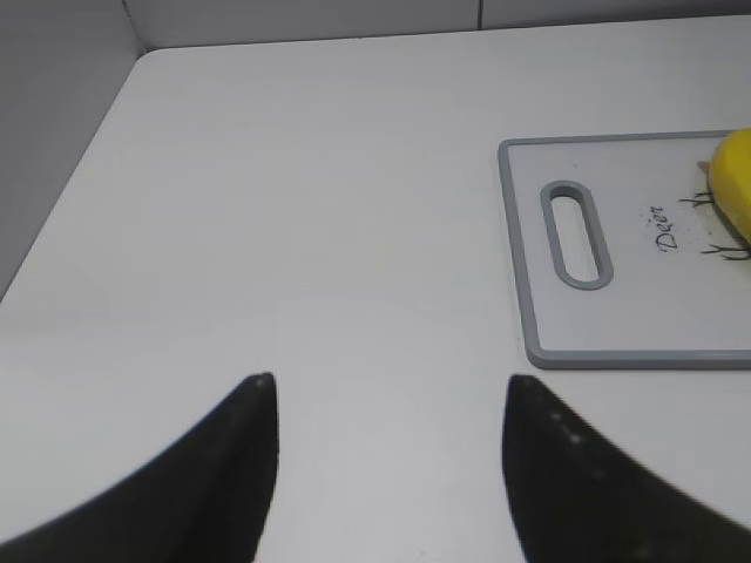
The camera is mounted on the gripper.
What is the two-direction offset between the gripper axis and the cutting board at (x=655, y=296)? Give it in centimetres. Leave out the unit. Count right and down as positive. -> [+18.4, +8.6]
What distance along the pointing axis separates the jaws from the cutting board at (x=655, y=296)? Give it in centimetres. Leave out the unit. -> 26.2
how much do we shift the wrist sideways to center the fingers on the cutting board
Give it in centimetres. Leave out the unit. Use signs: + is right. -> +18.4
